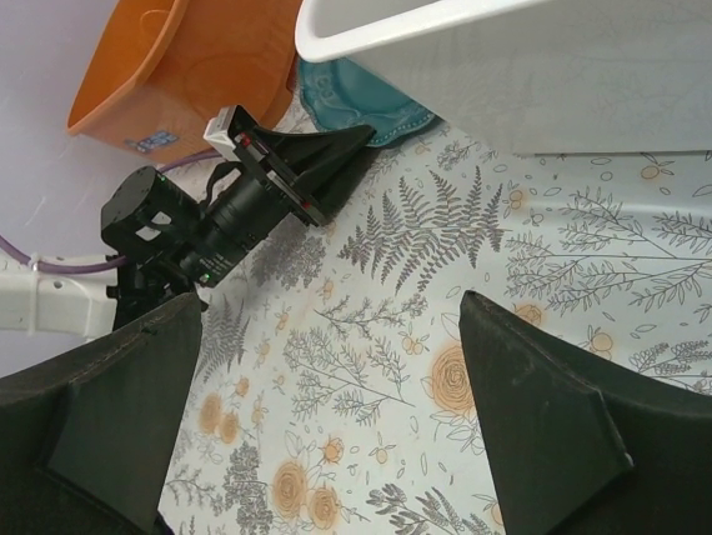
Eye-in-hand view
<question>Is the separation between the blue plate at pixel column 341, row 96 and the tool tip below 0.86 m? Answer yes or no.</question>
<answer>Yes</answer>
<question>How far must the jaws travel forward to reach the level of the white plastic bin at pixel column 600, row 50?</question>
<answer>I'd say 8.4 cm.</answer>
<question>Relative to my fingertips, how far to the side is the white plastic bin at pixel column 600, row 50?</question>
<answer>Something like 9.7 cm to the right.</answer>
